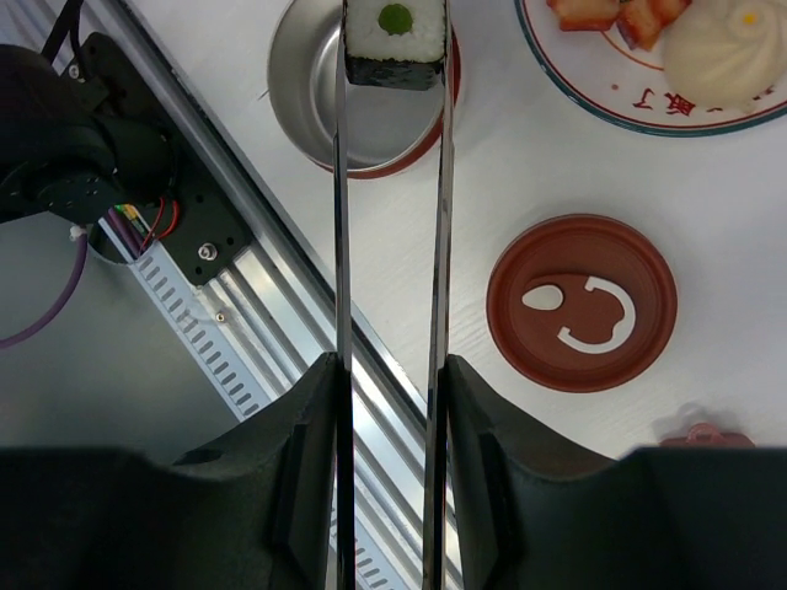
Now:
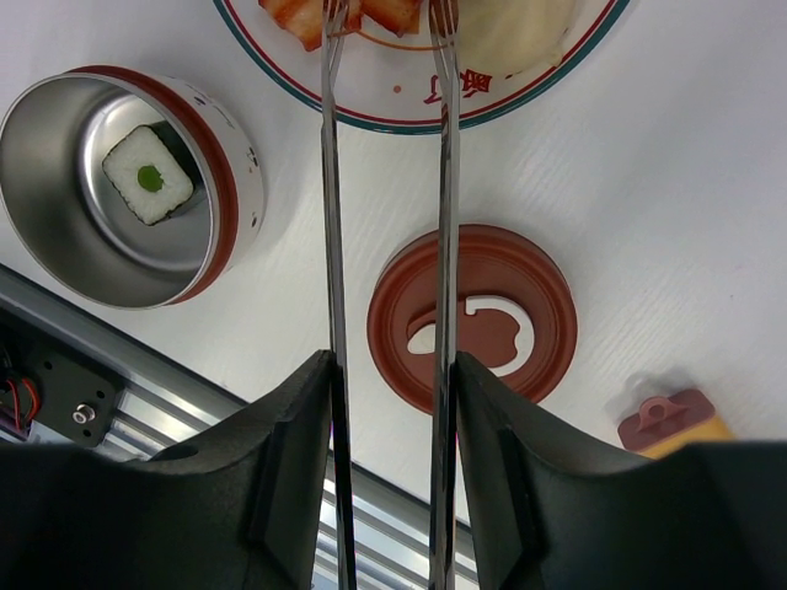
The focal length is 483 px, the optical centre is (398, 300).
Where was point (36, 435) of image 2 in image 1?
[149, 257]
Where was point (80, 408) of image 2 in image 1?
[207, 245]
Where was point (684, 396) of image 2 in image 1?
[731, 437]
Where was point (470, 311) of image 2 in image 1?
[589, 288]
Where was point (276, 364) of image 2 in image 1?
[392, 274]
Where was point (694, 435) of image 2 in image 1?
hidden
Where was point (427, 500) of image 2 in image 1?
hidden
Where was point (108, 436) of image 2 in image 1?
[212, 282]
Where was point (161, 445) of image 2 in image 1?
[251, 308]
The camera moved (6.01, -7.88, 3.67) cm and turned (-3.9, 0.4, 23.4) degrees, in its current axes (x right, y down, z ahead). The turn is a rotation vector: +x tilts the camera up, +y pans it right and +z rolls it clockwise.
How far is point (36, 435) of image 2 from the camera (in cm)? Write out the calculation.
Same point in image 1: (149, 257)
Lens distortion: small
With the camera's turn undone = (149, 257) rotated by (3.9, -0.4, -23.4) degrees = (141, 328)
Parallax in y = 328 - 435 = -107 px
Pixels from centre = 328 - 300 = 28 px
Depth = (focal length · move down - pixels from centre · move ahead) / parallax = (483 · (-7.88) - 28 · 3.67) / (-107) = (-3806.04 - 102.76) / (-107) = -3908.8 / (-107) = 36.5 cm
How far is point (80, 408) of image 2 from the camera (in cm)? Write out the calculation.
Same point in image 1: (207, 245)
Lens distortion: small
With the camera's turn undone = (207, 245) rotated by (3.9, -0.4, -23.4) degrees = (189, 294)
Parallax in y = 294 - 408 = -114 px
Pixels from centre = 294 - 300 = -6 px
Depth = (focal length · move down - pixels from centre · move ahead) / parallax = (483 · (-7.88) - (-6) · 3.67) / (-114) = (-3806.04 - (-22.02)) / (-114) = -3784.02 / (-114) = 33.2 cm
